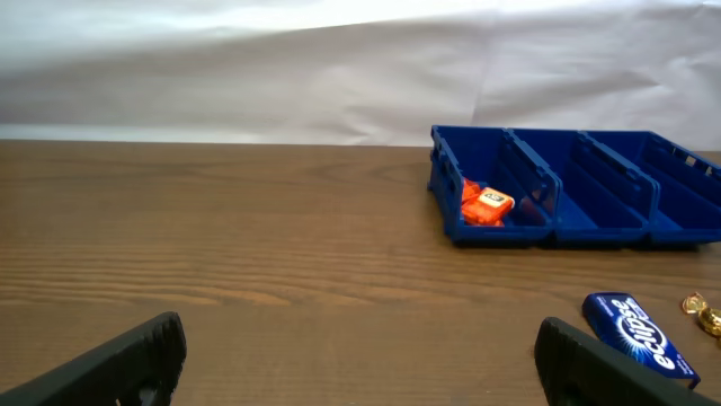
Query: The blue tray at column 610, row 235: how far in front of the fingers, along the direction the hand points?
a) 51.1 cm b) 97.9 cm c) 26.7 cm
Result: c)
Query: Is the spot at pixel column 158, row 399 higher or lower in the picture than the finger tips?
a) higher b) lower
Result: b)
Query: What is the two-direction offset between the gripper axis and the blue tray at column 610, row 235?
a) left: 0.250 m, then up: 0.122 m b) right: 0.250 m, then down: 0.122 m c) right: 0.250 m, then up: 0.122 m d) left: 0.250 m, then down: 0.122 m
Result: b)
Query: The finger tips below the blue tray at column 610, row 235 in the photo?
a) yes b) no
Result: a)
